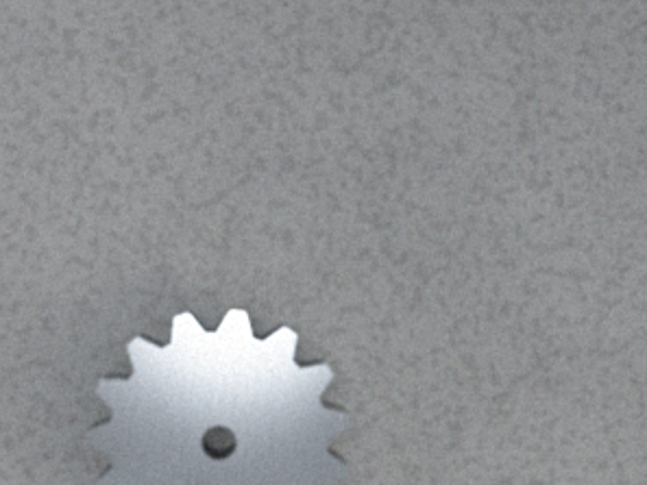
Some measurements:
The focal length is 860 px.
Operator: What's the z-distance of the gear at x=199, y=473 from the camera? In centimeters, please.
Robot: Its depth is about 16.8 centimeters.
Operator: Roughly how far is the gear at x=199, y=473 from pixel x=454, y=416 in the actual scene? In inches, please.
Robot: My estimate is 2.2 inches.
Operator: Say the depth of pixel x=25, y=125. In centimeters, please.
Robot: About 17.5 centimeters from the camera.
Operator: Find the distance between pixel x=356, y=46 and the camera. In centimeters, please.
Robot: 18.1 centimeters or so.
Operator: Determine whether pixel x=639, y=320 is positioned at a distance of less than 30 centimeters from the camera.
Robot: Yes.
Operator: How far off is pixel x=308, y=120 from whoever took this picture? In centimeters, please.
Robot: 18.0 centimeters or so.
